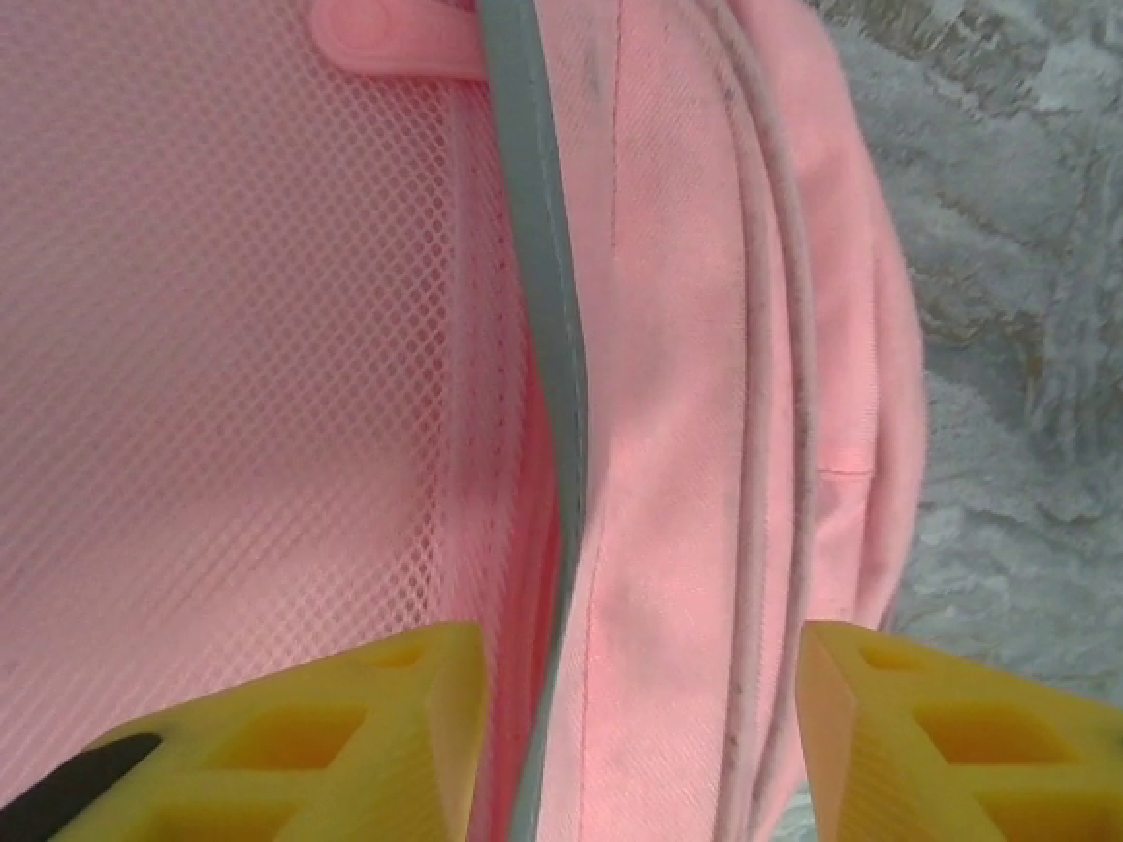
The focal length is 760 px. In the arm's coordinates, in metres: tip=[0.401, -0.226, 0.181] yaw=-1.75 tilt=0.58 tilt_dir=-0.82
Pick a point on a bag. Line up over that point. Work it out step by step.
Bag: at (454, 278)
Where the gripper would land: (569, 596)
Error right in the picture ≈ -0.018 m
Error up in the picture ≈ 0.051 m
Picture right, in the arm's axes = (cos(yaw), sin(yaw)) = (cos(-1.75), sin(-1.75)) = (-0.178, -0.984)
Picture up, in the arm's axes = (-sin(yaw), cos(yaw)) = (0.984, -0.178)
Move = error right × picture right + error up × picture up = -0.018 × (-0.178, -0.984) + 0.051 × (0.984, -0.178) = (0.053, 0.009) m
Goal = tip + move = (0.401, -0.226) + (0.053, 0.009) = (0.454, -0.217) m
Distance to move = √(0.053² + 0.009²) = 0.054 m
Lined up before moving (within 0.02 m)? 0.054 ≥ 0.02, so no
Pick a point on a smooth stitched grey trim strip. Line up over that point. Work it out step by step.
Smooth stitched grey trim strip: at (514, 2)
Where the gripper would land: (569, 596)
Error right in the picture ≈ -0.010 m
Error up in the picture ≈ 0.091 m
Picture right, in the arm's axes = (cos(yaw), sin(yaw)) = (cos(-1.75), sin(-1.75)) = (-0.178, -0.984)
Picture up, in the arm's axes = (-sin(yaw), cos(yaw)) = (0.984, -0.178)
Move = error right × picture right + error up × picture up = -0.010 × (-0.178, -0.984) + 0.091 × (0.984, -0.178) = (0.091, -0.006) m
Goal = tip + move = (0.401, -0.226) + (0.091, -0.006) = (0.492, -0.232) m
Distance to move = √(0.091² + (-0.006)²) = 0.091 m
Lined up before moving (within 0.02 m)? 0.091 ≥ 0.02, so no
